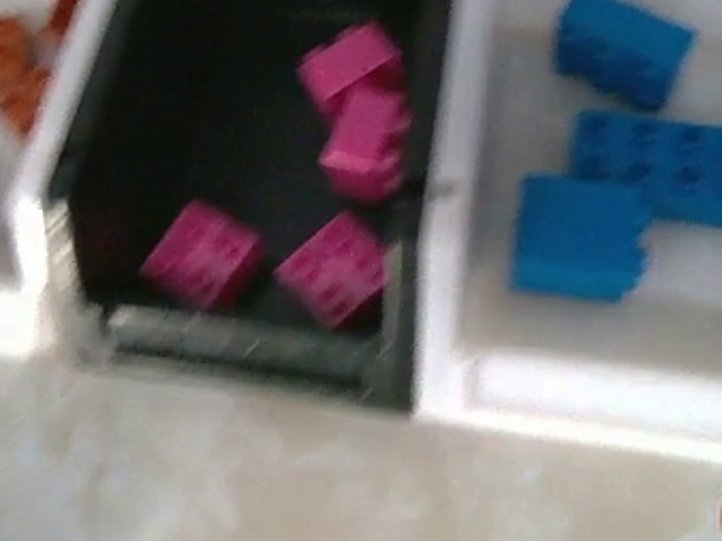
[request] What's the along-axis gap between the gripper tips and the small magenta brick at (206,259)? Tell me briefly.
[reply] 7.6 inches ahead.
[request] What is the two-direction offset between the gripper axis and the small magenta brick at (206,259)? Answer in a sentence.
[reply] Move the gripper 2.1 inches to the left and 3.6 inches down.
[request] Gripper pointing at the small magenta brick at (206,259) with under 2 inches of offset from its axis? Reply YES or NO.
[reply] NO
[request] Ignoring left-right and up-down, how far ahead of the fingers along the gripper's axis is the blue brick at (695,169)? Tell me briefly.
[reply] Looks like 7.6 inches.
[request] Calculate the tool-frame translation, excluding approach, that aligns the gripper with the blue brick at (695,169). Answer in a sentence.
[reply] To center the blue brick at (695,169) on the tool axis, the gripper moves 4.7 inches to the right and 2.2 inches down.
